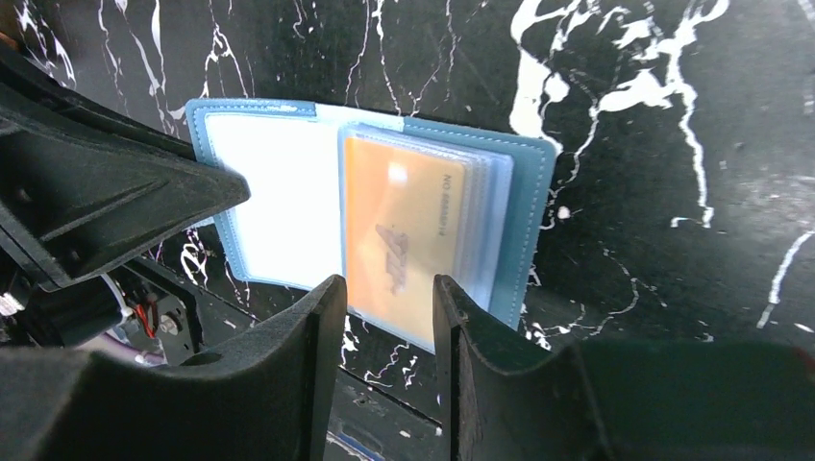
Would the fingertips overshoot the level of the card holder located at (343, 167) were the gripper moved 30 mm forward along its axis?
No
Which sideways direction, as seen in the image, moves the gripper away from the card holder located at (343, 167)?
Right
Would the gripper's fingertips need to travel more than 50 mm in a straight line to reach the yellow-orange card?
No
